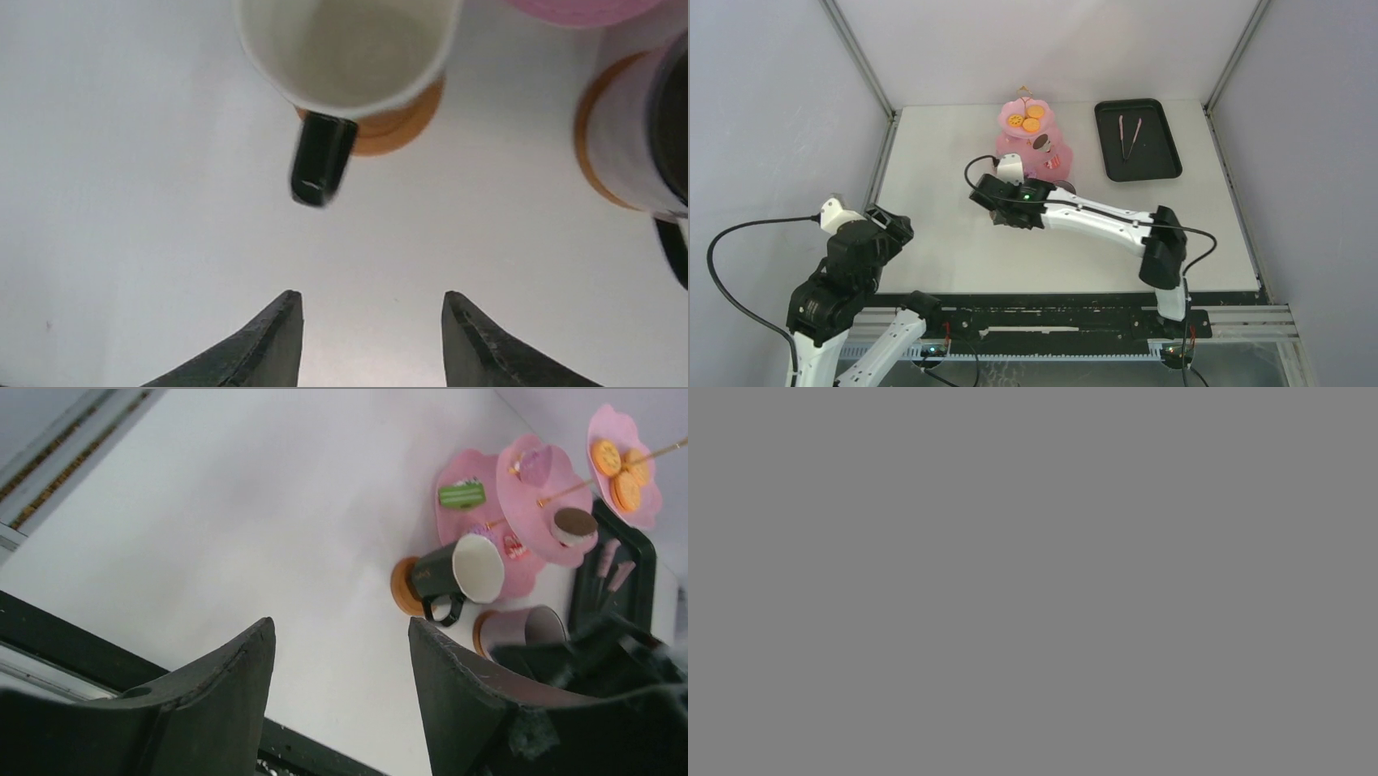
Is the coaster located at (400, 125) less than 400mm from the gripper's fingertips?

yes

